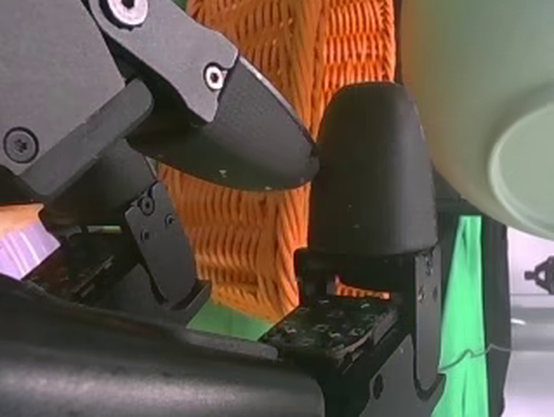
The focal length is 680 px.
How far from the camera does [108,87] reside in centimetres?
11.0

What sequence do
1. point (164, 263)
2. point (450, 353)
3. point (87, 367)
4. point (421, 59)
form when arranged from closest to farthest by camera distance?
point (87, 367)
point (164, 263)
point (421, 59)
point (450, 353)

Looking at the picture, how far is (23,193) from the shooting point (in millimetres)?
106

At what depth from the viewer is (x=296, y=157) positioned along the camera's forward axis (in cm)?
15.7

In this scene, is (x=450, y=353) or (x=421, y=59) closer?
(x=421, y=59)

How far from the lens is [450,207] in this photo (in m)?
0.89

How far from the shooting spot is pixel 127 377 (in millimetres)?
80

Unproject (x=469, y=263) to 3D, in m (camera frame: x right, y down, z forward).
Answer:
(0.284, 0.080, 0.969)

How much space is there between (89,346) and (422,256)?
0.10 m

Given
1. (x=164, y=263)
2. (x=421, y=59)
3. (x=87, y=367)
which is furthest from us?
(x=421, y=59)

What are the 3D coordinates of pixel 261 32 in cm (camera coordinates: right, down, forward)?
(-0.6, -7.9, 30.7)

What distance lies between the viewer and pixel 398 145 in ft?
0.55

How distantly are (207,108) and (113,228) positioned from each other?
2.50 inches

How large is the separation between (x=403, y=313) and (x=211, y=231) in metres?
0.16

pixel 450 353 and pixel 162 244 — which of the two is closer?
pixel 162 244

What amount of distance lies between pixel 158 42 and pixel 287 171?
49 millimetres

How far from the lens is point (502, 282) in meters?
1.30

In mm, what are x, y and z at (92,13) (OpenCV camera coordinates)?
(-29, -31, 109)

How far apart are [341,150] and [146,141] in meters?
0.05

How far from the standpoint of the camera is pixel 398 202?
0.16 metres

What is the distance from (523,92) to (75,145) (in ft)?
0.79

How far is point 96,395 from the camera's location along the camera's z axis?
0.08m
